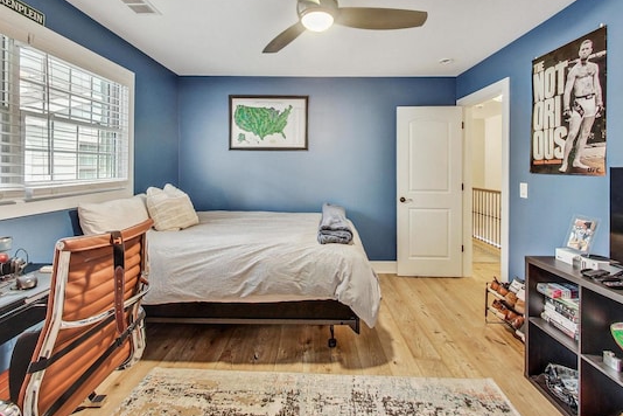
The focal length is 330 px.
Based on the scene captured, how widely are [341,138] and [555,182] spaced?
2.42m

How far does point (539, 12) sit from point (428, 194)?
216cm

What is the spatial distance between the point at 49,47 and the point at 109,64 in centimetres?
64

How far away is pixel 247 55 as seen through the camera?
135 inches

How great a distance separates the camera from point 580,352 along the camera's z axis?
67.9 inches

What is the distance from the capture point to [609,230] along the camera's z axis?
6.04 ft

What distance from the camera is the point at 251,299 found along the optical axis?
2415mm

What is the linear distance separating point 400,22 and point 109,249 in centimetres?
203

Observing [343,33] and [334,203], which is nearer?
[343,33]

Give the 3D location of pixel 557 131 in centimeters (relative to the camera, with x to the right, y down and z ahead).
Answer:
(180, -56, 241)

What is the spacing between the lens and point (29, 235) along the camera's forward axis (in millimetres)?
2144

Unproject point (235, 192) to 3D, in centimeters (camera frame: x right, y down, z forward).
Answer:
(-100, -21, 437)

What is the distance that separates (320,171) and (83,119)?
8.40 feet

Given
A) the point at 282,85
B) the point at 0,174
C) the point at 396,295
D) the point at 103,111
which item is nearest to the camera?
the point at 0,174

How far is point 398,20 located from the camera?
80.2 inches

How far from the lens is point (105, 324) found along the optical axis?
133cm

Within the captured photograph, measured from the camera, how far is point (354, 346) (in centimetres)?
255

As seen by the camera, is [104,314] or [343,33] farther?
[343,33]

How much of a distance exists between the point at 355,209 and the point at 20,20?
350cm

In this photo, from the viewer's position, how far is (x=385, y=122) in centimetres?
425

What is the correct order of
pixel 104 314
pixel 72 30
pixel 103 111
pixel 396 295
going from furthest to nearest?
pixel 396 295 > pixel 103 111 > pixel 72 30 > pixel 104 314

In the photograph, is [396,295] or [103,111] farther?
[396,295]

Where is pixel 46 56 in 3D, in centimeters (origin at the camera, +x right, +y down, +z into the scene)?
(-175, -100, 219)
